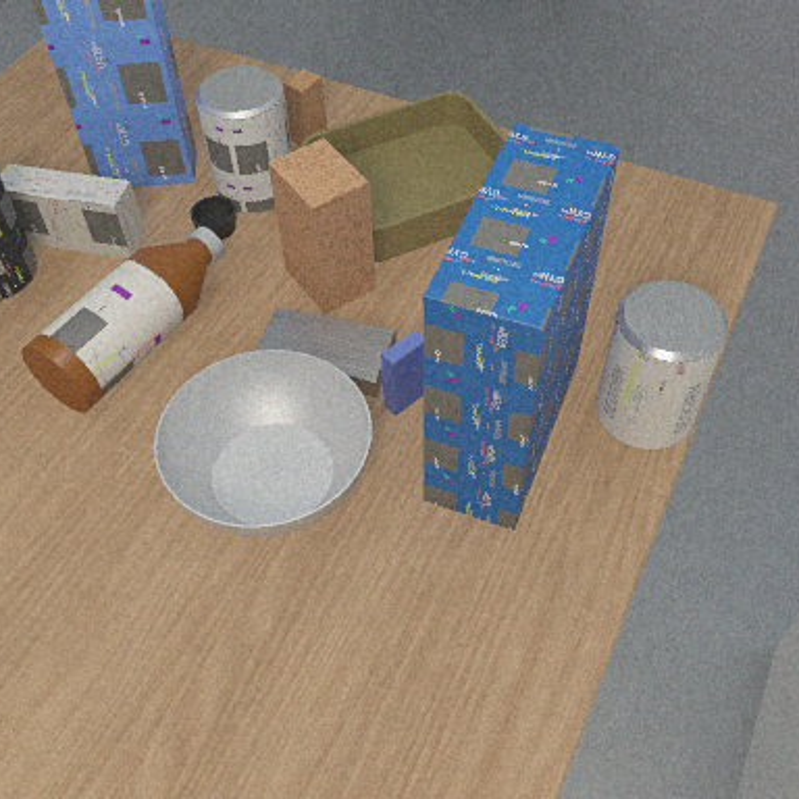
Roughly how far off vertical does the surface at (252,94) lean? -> 90°
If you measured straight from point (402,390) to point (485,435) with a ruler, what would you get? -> 0.134 m
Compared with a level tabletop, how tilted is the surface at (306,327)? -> 0°
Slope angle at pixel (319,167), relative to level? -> 0°
